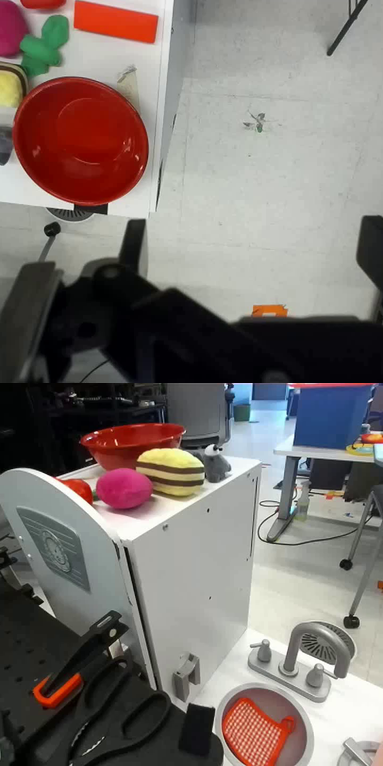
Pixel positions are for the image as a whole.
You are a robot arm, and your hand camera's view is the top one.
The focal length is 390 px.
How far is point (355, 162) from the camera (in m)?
1.360
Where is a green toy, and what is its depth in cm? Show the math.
Location: (41, 51)
Endpoints: (23, 66), (68, 29)
Apparent size = √((68 − 23)² + (66 − 29)²) = 58 px
Real size ≈ 7.1 cm
Depth = focal length × real size ÷ apparent size = 390 × 7.1 ÷ 58 = 47.7 cm
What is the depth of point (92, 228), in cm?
156.5
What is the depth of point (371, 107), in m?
1.268
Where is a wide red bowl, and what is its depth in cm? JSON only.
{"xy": [81, 141], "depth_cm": 50.3}
